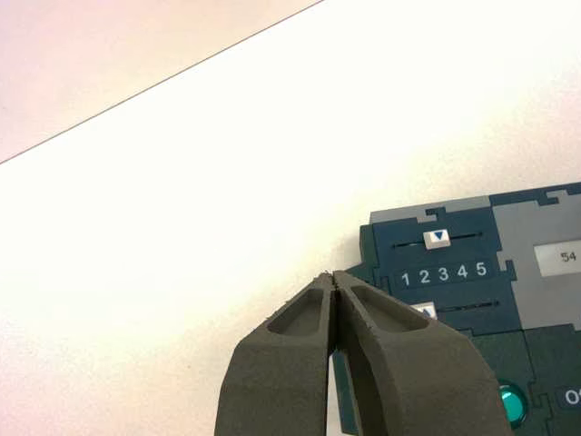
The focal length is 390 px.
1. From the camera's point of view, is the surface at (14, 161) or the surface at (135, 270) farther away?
I think the surface at (14, 161).
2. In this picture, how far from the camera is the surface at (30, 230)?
Maybe 48.4cm.
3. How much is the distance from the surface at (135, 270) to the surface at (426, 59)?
I get 41.8cm.
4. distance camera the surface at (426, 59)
I'd estimate 46.4cm.
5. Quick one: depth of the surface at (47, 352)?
43.7cm, roughly.
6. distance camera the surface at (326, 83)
About 47.6cm from the camera.
